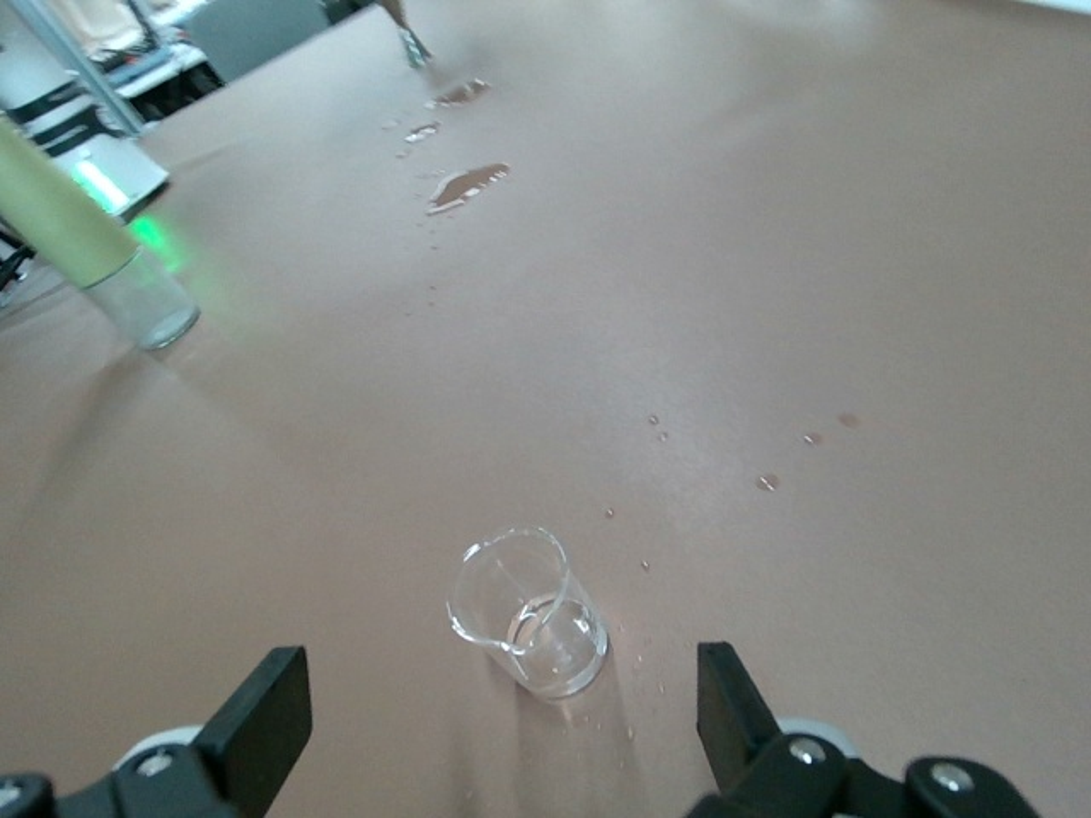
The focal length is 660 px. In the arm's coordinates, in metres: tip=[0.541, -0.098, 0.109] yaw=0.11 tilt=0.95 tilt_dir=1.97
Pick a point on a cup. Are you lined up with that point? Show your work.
Cup: at (517, 604)
Where the gripper would land if it went straight down: (635, 778)
Offset right in the image ≈ -0.048 m
Offset up in the image ≈ 0.081 m
Image right, in the arm's axes = (cos(yaw), sin(yaw)) = (cos(0.11), sin(0.11)) = (0.994, 0.110)
Image up, in the arm's axes = (-sin(yaw), cos(yaw)) = (-0.110, 0.994)
Move = offset right · image right + offset up · image up = -0.048 · (0.994, 0.110) + 0.081 · (-0.110, 0.994) = (-0.057, 0.075) m
Target = tip + move = (0.541, -0.098) + (-0.057, 0.075) = (0.484, -0.023) m
Distance to move = √((-0.057)² + 0.075²) = 0.094 m
Lined up (within 0.02 m)? 0.094 ≥ 0.02, so no
